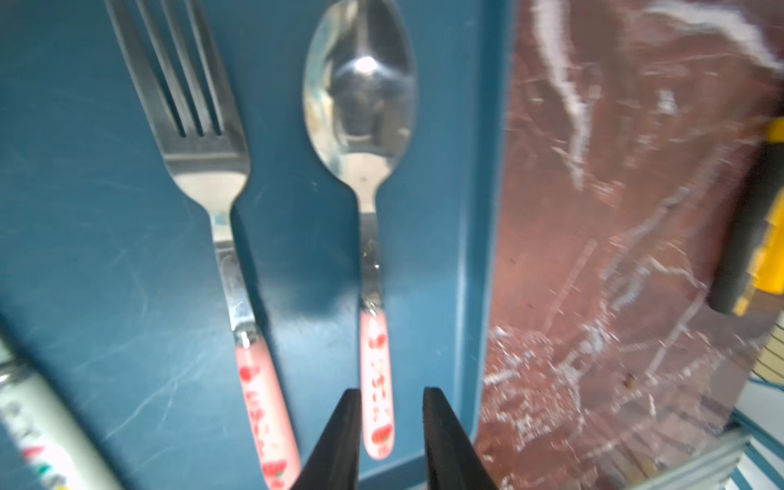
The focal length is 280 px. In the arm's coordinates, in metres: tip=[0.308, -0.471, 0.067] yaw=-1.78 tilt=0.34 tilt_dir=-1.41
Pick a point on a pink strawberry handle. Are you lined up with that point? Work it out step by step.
Pink strawberry handle: at (376, 351)
Going straight down, the gripper lands at: (374, 351)
Offset right in the picture ≈ 0.001 m
Offset up in the picture ≈ 0.000 m
Picture right, in the arm's axes = (cos(yaw), sin(yaw)) = (cos(-1.78), sin(-1.78)) = (-0.208, -0.978)
Picture up, in the arm's axes = (-sin(yaw), cos(yaw)) = (0.978, -0.208)
Move = offset right · picture right + offset up · picture up = 0.001 · (-0.208, -0.978) + 0.000 · (0.978, -0.208) = (0.000, -0.001) m
New position = tip + move = (0.308, -0.471) + (0.000, -0.001) = (0.308, -0.472) m
Length of the move = √(0.000² + (-0.001)²) = 0.001 m
Lined up (within 0.02 m)? 0.001 < 0.02, so yes
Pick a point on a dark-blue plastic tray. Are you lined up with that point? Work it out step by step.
Dark-blue plastic tray: at (85, 212)
Going straight down, the gripper lands at: (374, 351)
Offset right in the picture ≈ -0.084 m
Offset up in the picture ≈ 0.061 m
Picture right, in the arm's axes = (cos(yaw), sin(yaw)) = (cos(-1.78), sin(-1.78)) = (-0.208, -0.978)
Picture up, in the arm's axes = (-sin(yaw), cos(yaw)) = (0.978, -0.208)
Move = offset right · picture right + offset up · picture up = -0.084 · (-0.208, -0.978) + 0.061 · (0.978, -0.208) = (0.077, 0.069) m
New position = tip + move = (0.308, -0.471) + (0.077, 0.069) = (0.385, -0.402) m
Length of the move = √(0.077² + 0.069²) = 0.103 m
Lined up (within 0.02 m)? 0.103 ≥ 0.02, so no
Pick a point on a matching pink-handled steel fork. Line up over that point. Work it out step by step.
Matching pink-handled steel fork: at (225, 237)
Going straight down, the gripper lands at: (374, 351)
Offset right in the picture ≈ -0.048 m
Offset up in the picture ≈ 0.051 m
Picture right, in the arm's axes = (cos(yaw), sin(yaw)) = (cos(-1.78), sin(-1.78)) = (-0.208, -0.978)
Picture up, in the arm's axes = (-sin(yaw), cos(yaw)) = (0.978, -0.208)
Move = offset right · picture right + offset up · picture up = -0.048 · (-0.208, -0.978) + 0.051 · (0.978, -0.208) = (0.060, 0.036) m
New position = tip + move = (0.308, -0.471) + (0.060, 0.036) = (0.368, -0.435) m
Length of the move = √(0.060² + 0.036²) = 0.070 m
Lined up already (within 0.02 m)? 0.070 ≥ 0.02, so no
